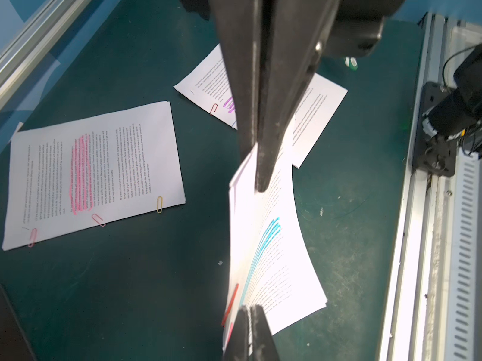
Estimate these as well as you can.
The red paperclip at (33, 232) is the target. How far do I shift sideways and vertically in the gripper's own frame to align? Go 35.3 centimeters left and 10.8 centimeters down.
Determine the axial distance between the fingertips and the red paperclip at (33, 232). About 20.8 centimeters.
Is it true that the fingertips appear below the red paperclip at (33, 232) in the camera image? Yes.
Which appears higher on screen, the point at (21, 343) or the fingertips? The fingertips are higher in the picture.
